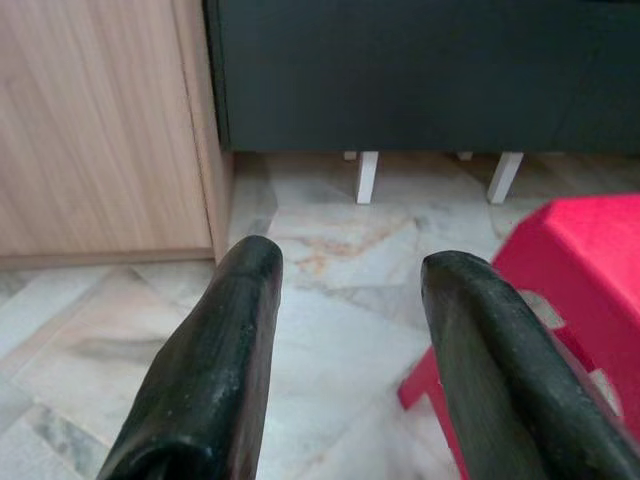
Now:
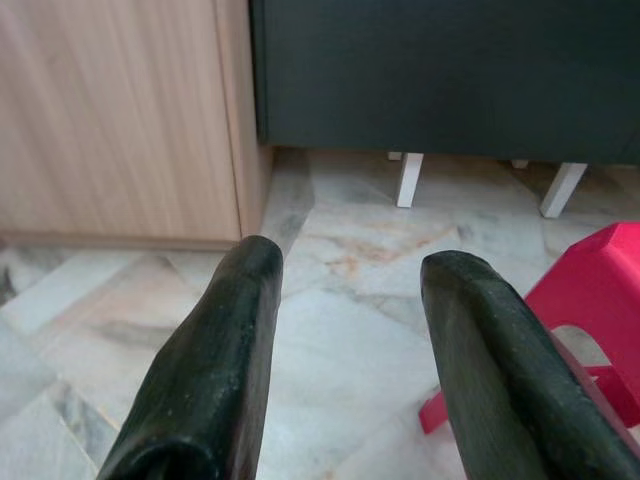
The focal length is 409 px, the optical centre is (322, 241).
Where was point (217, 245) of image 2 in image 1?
[188, 253]
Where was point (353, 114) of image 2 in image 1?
[311, 118]
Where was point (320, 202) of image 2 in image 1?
[283, 205]
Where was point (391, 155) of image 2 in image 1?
[346, 155]
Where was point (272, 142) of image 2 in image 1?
[234, 150]
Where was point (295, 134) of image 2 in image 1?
[256, 140]
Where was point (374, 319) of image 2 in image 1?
[346, 311]
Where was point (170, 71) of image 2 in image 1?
[134, 85]
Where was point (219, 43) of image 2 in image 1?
[182, 57]
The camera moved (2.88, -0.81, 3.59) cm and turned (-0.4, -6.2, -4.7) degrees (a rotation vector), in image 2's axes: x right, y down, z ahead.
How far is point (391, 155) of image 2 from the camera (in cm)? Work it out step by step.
Match in image 1: (346, 155)
Lens distortion: small
Without the rotation = (346, 155) rotated by (0.4, 6.2, 4.7) degrees = (398, 155)
Disparity in x = 398 - 391 = 7 px, too small to triangulate
Depth by eye: about 126.8 cm
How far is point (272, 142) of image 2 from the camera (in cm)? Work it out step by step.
Match in image 1: (234, 150)
Lens distortion: small
Without the rotation = (234, 150) rotated by (0.4, 6.2, 4.7) degrees = (287, 143)
Disparity in x = 287 - 272 = 15 px
Pixels from centre = 287 - 322 = -35 px
Depth = (focal length * move right - pixels from centre * move ahead) / disparity = (409 * 2.88 - (-35) * 3.59) / 15 = (1177.92 - (-125.65)) / 15 = 1303.57 / 15 = 86.9 cm
